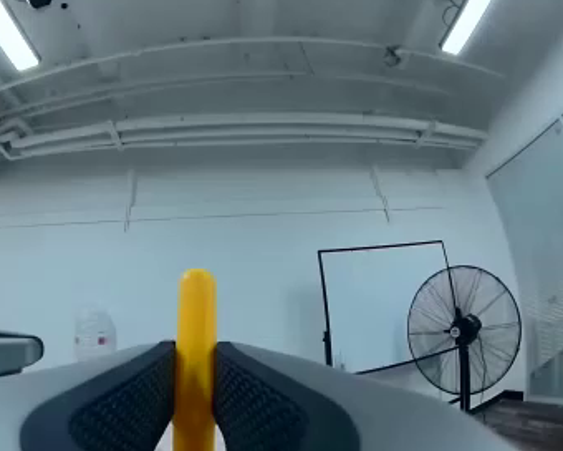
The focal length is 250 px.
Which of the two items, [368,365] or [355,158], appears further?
[355,158]

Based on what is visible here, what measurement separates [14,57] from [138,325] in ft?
6.658

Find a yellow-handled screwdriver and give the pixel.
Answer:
(194, 375)

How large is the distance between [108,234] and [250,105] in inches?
74.92

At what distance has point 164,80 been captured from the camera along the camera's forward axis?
1666 mm

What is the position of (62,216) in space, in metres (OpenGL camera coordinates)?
(-1.943, 0.085, -1.671)

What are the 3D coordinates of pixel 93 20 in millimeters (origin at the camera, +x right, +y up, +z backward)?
(-1395, 1736, -1299)

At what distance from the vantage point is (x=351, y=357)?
5.083 feet

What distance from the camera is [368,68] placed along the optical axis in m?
2.432

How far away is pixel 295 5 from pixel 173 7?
1.026 meters

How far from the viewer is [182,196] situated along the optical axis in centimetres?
198.7

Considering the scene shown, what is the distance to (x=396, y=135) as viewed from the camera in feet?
6.996

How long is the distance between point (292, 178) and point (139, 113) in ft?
5.275

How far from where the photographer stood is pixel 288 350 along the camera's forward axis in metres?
1.737

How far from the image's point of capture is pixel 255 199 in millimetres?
2104

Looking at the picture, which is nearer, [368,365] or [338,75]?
[368,365]

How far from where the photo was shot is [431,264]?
1886 millimetres
